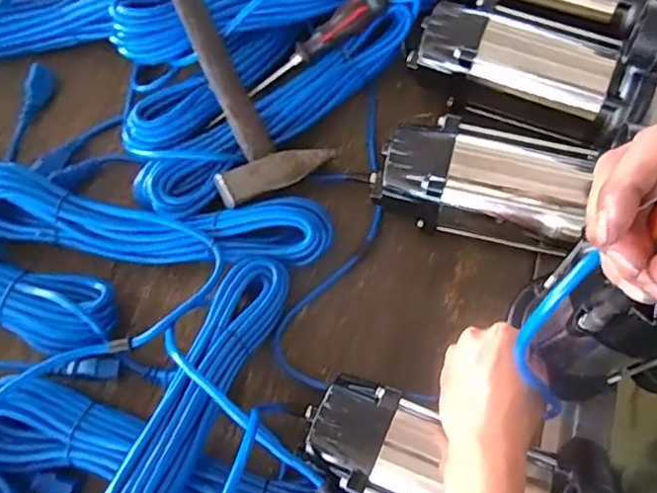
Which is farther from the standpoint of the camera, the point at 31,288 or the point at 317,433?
the point at 31,288

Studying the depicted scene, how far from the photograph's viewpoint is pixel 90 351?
54.8cm

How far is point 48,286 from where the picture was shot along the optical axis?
0.581 metres

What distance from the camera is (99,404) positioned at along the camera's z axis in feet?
1.785

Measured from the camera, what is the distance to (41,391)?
1.782 feet

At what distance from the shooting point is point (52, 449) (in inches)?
20.78

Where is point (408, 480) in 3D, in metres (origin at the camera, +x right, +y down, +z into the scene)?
(0.066, 0.189, 0.452)

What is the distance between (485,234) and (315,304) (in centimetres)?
18.4

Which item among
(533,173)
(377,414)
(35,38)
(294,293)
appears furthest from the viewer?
(35,38)

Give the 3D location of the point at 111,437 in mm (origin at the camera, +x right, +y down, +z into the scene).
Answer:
(-184, 166, 517)

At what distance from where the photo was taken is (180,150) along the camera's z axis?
604 millimetres

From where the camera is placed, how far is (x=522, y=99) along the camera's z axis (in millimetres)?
594

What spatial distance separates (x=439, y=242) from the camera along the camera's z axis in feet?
1.953

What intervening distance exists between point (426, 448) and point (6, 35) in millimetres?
639

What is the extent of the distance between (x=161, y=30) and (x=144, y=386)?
358 millimetres

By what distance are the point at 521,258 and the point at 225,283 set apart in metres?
0.304

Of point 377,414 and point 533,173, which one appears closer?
point 377,414

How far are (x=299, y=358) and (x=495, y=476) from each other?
0.251 metres

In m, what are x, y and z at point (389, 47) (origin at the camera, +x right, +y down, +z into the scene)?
(0.071, -0.215, 0.643)

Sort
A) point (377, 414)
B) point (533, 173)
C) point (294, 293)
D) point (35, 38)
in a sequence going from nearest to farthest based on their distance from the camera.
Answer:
point (377, 414)
point (533, 173)
point (294, 293)
point (35, 38)

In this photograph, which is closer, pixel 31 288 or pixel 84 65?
pixel 31 288

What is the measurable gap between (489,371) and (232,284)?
260 millimetres

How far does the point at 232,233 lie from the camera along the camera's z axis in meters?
0.572
